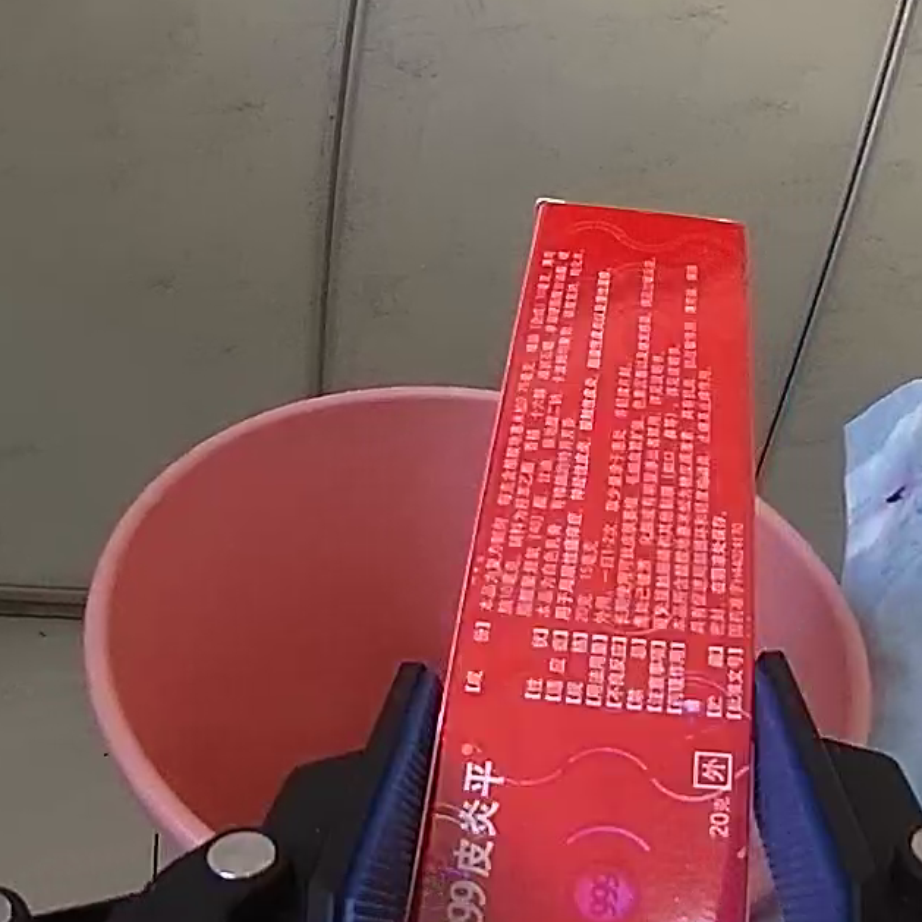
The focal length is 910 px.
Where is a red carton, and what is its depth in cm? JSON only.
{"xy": [582, 868], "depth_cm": 9.8}
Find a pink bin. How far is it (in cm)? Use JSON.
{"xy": [264, 589], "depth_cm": 30.6}
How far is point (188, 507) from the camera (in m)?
0.26
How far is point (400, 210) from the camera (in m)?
0.60
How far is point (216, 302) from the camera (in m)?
0.60
